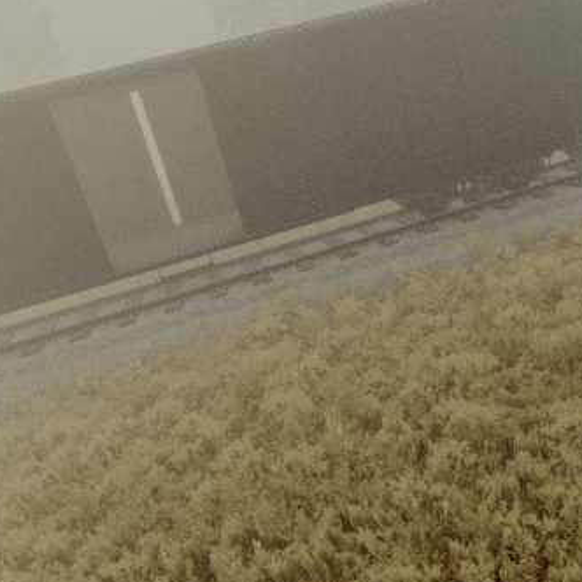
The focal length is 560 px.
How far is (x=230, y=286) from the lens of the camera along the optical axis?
13143 millimetres

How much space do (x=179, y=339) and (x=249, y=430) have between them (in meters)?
3.61

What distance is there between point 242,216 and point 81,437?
17.2 ft

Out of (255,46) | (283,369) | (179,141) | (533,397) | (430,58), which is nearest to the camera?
(533,397)

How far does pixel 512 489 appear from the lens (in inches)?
227

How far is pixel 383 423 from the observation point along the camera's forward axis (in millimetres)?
7237

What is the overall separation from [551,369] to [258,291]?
6.52m

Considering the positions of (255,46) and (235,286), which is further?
(235,286)

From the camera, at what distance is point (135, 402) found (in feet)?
32.1

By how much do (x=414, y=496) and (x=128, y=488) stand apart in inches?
145

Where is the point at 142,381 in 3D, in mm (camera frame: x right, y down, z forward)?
(-2498, 1546, 9729)

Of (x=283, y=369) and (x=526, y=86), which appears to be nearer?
(x=283, y=369)

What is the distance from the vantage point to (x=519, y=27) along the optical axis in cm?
1172

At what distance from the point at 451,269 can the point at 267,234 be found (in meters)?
3.93

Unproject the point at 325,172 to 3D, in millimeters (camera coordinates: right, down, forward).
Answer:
(749, -2484, 11822)

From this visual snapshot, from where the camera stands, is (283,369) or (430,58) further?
(430,58)

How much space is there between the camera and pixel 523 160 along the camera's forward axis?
1325 cm

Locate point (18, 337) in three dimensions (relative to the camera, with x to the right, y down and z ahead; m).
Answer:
(-6.38, 1.11, 13.66)

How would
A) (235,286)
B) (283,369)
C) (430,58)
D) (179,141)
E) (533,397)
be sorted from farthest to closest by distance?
(179,141) > (235,286) > (430,58) > (283,369) > (533,397)

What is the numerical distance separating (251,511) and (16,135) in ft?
27.0

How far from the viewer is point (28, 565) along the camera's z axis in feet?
22.8

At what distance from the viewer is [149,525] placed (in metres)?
6.57

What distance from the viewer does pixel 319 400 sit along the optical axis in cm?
817
